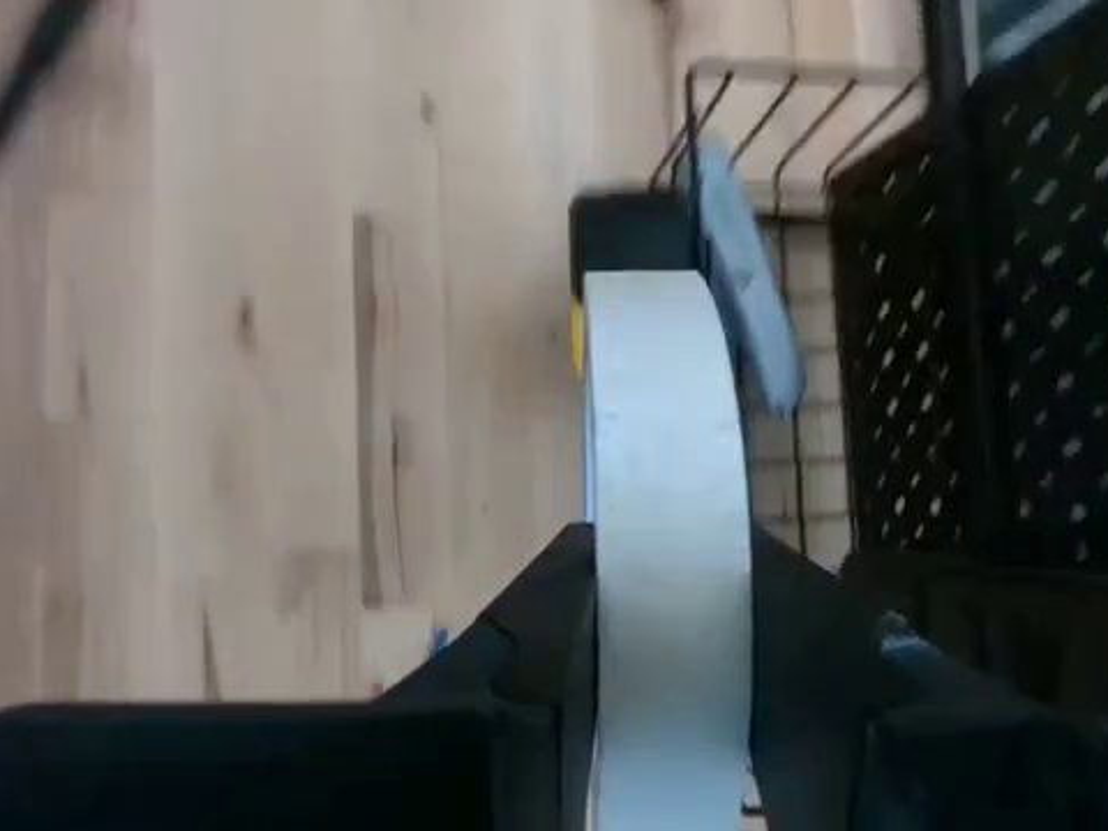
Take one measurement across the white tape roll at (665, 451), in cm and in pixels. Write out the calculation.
Physical size ≈ 1.8 cm
Edge pixels: (597, 553), (750, 549)
Size in pixels = sqrt((750 - 597)^2 + (553 - 549)^2) = 153 px
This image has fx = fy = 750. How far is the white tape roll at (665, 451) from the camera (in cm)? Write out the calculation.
Depth = focal length * physical size / size in pixels = 750 * 1.8 / 153 = 8.8 cm
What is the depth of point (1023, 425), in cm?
30.8
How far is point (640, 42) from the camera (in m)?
0.427
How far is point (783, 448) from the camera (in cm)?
40.7
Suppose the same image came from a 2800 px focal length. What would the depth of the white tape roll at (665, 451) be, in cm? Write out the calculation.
Depth = focal length * physical size / size in pixels = 2800 * 1.8 / 153 = 32.9 cm
